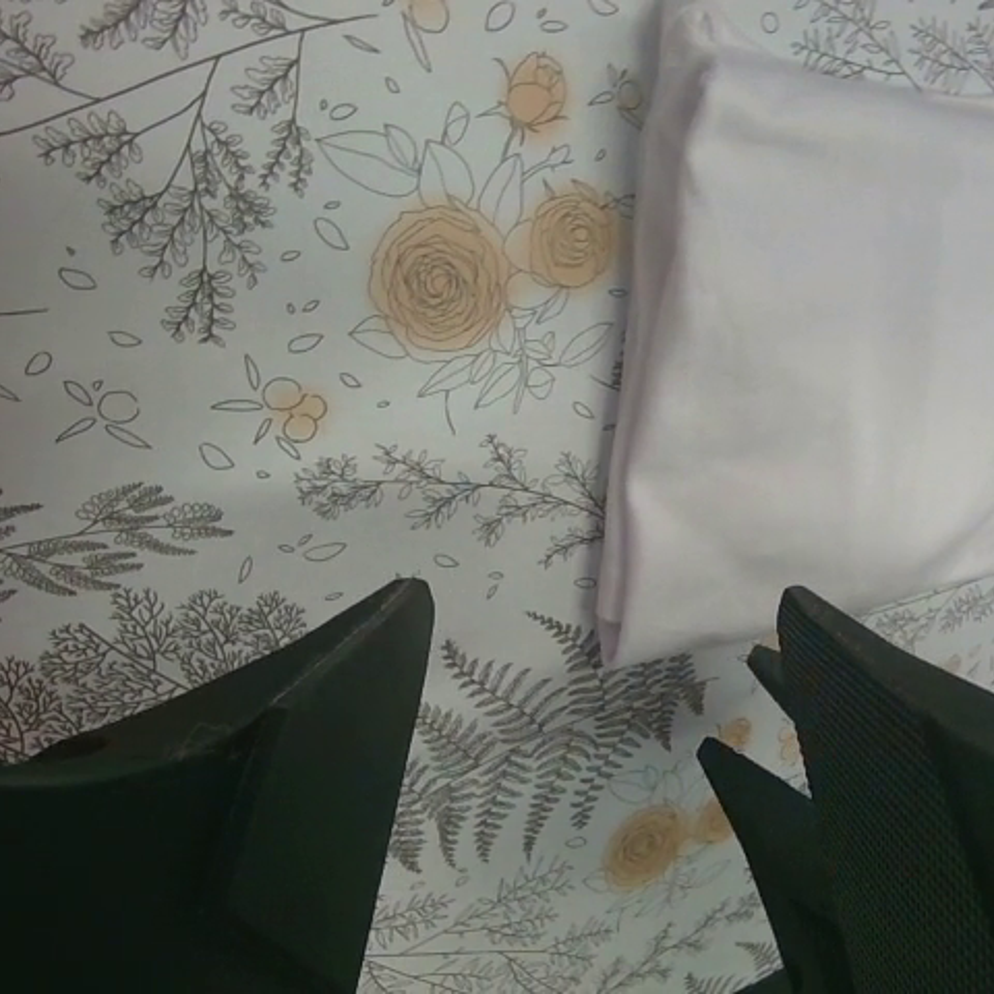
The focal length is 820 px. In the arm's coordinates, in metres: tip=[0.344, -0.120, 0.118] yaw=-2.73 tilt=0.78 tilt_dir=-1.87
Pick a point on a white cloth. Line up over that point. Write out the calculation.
White cloth: at (876, 264)
Where the gripper would land: (409, 475)
Offset right in the picture ≈ 0.151 m
Offset up in the picture ≈ 0.056 m
Picture right, in the arm's axes = (cos(yaw), sin(yaw)) = (cos(-2.73), sin(-2.73)) = (-0.916, -0.400)
Picture up, in the arm's axes = (-sin(yaw), cos(yaw)) = (0.400, -0.916)
Move = offset right × picture right + offset up × picture up = 0.151 × (-0.916, -0.400) + 0.056 × (0.400, -0.916) = (-0.116, -0.112) m
Goal = tip + move = (0.344, -0.120) + (-0.116, -0.112) = (0.228, -0.232) m
Length of the move = √((-0.116)² + (-0.112)²) = 0.161 m
Lined up before the move (within 0.02 m)? 0.161 ≥ 0.02, so no
